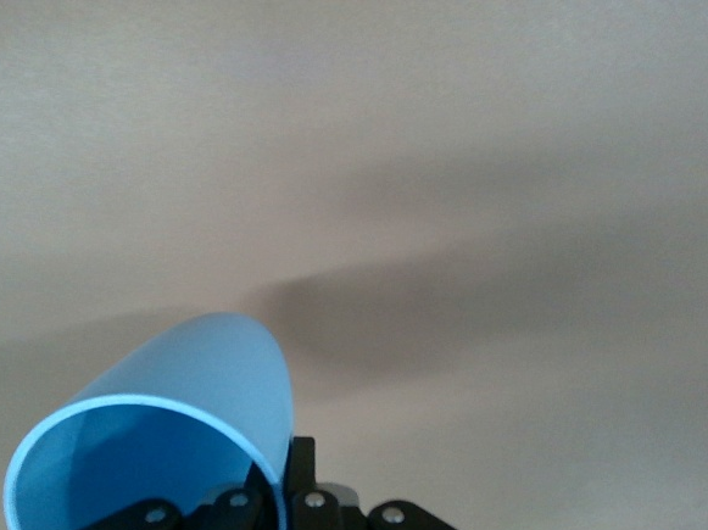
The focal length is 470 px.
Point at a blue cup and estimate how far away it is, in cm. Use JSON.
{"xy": [173, 425], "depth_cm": 19.9}
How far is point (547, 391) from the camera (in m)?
0.33
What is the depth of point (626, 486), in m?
0.36
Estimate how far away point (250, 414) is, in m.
0.13
